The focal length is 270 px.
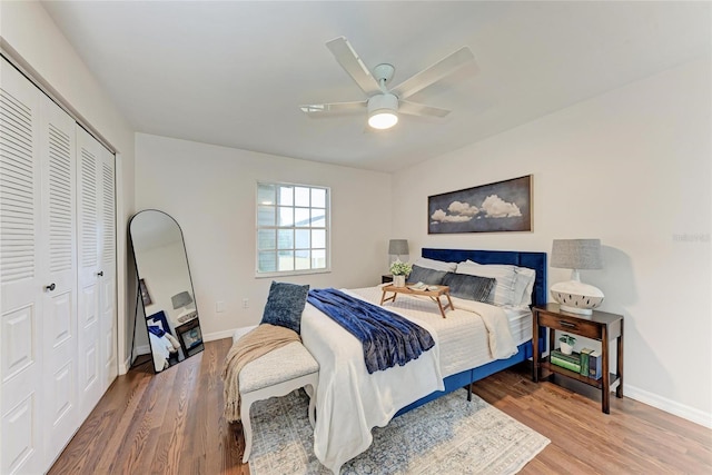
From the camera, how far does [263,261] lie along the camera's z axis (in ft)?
12.5

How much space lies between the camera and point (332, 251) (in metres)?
4.28

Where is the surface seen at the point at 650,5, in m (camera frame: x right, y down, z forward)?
(1.55, -1.23, 1.41)

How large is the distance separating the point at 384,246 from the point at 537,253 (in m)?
2.49

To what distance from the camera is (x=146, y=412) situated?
201 cm

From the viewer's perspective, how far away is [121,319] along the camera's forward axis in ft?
8.21

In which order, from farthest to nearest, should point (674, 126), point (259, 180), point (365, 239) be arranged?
point (365, 239)
point (259, 180)
point (674, 126)

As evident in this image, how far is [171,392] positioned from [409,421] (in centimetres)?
199

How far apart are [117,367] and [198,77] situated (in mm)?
2676

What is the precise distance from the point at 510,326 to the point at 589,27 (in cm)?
217

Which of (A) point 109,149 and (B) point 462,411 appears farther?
(A) point 109,149

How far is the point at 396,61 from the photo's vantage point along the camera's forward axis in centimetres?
180

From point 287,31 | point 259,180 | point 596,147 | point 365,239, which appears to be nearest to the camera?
point 287,31

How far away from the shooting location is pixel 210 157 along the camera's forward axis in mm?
3398

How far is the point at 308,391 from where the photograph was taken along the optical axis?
192 cm

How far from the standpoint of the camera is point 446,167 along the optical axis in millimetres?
3742

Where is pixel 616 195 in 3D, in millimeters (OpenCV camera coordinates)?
(2190, -355, 2242)

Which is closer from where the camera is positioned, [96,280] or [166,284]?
[96,280]

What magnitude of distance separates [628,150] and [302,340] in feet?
10.0

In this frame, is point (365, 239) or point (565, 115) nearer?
point (565, 115)

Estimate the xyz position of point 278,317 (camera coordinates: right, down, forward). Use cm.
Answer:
(-67, 70, 233)

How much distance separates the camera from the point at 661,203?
2.02 meters

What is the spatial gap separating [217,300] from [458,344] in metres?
2.93
